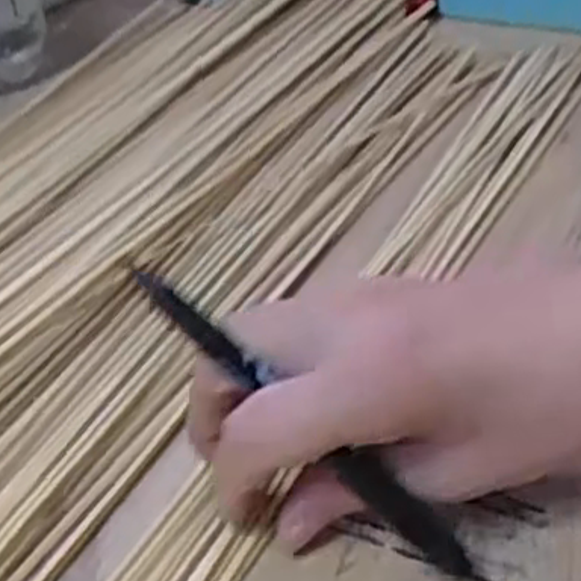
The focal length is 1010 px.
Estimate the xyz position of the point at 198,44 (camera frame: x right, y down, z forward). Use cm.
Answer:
(-5.0, -13.5, 54.5)

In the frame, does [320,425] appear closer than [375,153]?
Yes

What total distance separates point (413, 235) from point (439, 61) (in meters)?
0.164

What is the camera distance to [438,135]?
0.510 metres

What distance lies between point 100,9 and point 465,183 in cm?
35.8

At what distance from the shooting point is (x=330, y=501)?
0.302 m

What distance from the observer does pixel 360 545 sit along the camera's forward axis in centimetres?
31.4

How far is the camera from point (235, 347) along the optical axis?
29.7 centimetres

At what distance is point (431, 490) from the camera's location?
296mm

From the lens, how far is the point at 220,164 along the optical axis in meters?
0.453

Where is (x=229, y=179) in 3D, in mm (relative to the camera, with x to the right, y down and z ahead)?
(-28, -50, 451)

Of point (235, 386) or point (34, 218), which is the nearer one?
point (235, 386)

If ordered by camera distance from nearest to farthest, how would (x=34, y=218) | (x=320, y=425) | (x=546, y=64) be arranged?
(x=320, y=425) → (x=34, y=218) → (x=546, y=64)

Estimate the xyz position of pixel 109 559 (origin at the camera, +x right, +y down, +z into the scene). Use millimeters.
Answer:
(-56, 84, 319)

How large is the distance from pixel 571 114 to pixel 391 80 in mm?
96

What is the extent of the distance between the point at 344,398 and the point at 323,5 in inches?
14.77

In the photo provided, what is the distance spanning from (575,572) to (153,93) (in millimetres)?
316

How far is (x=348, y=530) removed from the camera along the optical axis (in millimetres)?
318

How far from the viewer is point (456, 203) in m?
0.458

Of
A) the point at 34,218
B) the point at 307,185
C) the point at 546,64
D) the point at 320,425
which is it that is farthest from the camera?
the point at 546,64

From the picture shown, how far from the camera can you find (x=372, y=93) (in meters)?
0.527

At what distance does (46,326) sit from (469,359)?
0.166m

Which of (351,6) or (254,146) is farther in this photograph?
(351,6)
